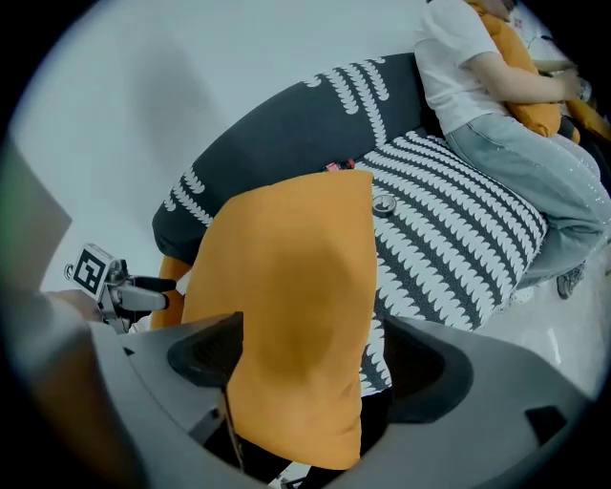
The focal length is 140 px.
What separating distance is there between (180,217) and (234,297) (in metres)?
0.433

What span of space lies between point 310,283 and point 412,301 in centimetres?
17.6

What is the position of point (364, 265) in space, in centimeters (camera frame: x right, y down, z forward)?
(7.7, 2.8, 18.6)

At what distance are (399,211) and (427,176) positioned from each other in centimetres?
15.5

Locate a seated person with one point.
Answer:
(477, 77)

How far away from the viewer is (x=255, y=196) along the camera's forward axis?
0.305 meters

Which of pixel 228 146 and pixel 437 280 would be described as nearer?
pixel 437 280

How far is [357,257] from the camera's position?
189 mm

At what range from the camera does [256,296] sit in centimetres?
18.8

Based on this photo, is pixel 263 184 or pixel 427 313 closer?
pixel 427 313

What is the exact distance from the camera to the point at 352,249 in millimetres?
192

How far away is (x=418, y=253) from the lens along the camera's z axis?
0.224m

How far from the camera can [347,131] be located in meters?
0.375

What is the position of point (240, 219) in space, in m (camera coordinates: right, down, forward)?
(-0.136, -0.051, 0.276)

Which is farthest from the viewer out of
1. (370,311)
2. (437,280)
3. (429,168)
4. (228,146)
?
(228,146)

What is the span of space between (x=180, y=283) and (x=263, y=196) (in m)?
0.399

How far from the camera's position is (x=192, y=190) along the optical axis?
1.242 feet

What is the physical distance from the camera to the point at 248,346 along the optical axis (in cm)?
15.9
